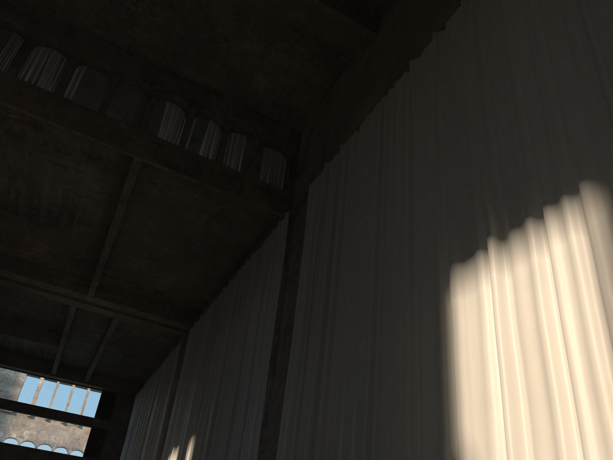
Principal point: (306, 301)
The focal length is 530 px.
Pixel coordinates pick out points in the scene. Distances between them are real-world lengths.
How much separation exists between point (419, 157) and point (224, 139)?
6.40m

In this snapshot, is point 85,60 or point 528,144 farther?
point 85,60

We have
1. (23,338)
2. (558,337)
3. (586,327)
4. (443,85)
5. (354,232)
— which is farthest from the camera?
(23,338)

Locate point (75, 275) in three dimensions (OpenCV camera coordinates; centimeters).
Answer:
(-734, -83, 1674)

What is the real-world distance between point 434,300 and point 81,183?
33.3 ft

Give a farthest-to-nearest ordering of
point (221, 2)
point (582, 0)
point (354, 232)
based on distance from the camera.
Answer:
1. point (221, 2)
2. point (354, 232)
3. point (582, 0)

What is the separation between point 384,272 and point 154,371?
18.4m

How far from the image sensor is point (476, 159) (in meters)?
6.01

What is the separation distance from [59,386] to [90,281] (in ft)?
123

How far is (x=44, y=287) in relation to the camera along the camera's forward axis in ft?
54.2

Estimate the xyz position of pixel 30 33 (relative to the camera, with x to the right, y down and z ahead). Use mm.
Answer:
(-5709, -5546, 10895)

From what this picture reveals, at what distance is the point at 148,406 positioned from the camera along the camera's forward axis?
20664 mm

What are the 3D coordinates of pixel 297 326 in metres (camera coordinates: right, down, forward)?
(-0.15, 0.44, 9.32)

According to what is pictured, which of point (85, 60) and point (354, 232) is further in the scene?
point (85, 60)

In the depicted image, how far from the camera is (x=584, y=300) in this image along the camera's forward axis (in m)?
4.10

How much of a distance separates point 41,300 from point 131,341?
12.5 ft

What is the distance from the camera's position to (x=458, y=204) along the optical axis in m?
6.03

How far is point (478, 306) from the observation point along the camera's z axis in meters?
5.21

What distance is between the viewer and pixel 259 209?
13.0m

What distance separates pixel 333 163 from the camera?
10231 millimetres

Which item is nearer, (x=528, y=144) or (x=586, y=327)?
(x=586, y=327)

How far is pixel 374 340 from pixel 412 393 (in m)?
1.22

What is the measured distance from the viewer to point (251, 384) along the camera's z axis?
1066 centimetres
